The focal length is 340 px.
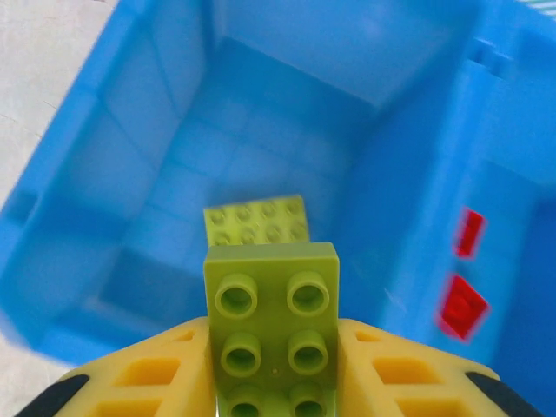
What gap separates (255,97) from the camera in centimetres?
24.6

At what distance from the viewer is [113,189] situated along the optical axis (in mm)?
171

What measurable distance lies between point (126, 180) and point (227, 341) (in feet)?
0.431

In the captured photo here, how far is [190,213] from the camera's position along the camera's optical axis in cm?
22.9

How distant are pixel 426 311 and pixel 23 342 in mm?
172

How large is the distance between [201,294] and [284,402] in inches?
5.90

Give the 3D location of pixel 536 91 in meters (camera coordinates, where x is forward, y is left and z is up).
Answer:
(0.189, -0.148, 0.066)

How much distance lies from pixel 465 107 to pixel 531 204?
0.180m

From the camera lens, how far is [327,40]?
0.213m

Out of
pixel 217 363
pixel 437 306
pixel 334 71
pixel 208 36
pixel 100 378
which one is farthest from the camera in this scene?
pixel 334 71

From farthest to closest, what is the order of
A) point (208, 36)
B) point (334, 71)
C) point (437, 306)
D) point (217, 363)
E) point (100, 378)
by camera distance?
point (334, 71) → point (208, 36) → point (437, 306) → point (217, 363) → point (100, 378)

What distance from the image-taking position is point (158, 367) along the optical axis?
70mm

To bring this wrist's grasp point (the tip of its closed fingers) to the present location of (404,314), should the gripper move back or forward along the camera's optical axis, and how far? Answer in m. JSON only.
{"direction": "forward", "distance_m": 0.037}

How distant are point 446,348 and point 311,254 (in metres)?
0.224

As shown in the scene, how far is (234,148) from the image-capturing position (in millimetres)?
239

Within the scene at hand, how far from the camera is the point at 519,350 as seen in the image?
235 millimetres

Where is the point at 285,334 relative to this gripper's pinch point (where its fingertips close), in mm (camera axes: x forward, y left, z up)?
(-12, -2, 6)

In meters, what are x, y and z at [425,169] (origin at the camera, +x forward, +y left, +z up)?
(0.145, -0.065, 0.017)

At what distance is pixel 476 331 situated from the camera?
251 millimetres

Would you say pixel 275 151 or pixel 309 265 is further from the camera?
pixel 275 151

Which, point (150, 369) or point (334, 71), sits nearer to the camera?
point (150, 369)

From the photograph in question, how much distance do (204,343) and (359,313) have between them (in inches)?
3.60

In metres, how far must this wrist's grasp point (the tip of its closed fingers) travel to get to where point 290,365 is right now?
0.014

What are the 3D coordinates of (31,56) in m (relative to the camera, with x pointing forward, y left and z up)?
(0.229, 0.164, 0.104)

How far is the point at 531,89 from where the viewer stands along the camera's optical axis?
189 millimetres

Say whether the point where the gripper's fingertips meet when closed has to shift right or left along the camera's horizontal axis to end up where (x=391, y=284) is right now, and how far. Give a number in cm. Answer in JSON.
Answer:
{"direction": "right", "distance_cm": 4.5}

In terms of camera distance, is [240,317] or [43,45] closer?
[240,317]
